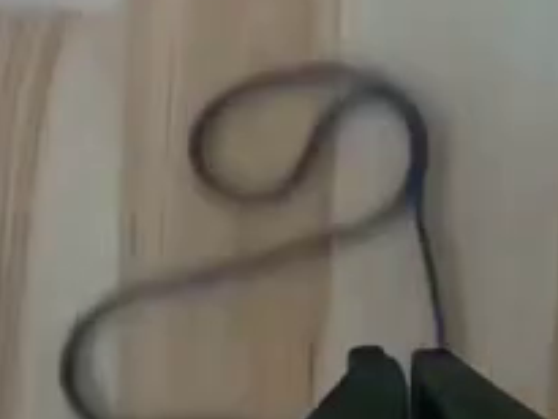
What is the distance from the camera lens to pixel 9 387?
18.9 cm

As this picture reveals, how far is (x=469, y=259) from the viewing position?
0.563 ft

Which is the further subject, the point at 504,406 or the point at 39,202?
the point at 39,202

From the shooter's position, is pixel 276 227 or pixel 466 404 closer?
pixel 466 404

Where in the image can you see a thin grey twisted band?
(249,265)

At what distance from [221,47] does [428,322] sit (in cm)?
6.8

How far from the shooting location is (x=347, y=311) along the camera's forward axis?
0.578 feet

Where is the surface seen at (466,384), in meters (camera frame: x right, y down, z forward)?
(0.020, 0.019, 0.093)

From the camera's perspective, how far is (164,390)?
183 mm

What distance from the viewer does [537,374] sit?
17.1 cm

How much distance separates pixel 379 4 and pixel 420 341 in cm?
6.7

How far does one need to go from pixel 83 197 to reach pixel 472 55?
0.083 m

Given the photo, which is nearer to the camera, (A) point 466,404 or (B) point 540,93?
(A) point 466,404

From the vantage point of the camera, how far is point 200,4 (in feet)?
0.575

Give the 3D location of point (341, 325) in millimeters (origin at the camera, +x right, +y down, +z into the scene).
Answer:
(13, 23, 177)

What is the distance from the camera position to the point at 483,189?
0.557 ft

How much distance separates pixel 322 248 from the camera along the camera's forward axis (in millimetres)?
176

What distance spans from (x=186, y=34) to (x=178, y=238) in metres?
0.041
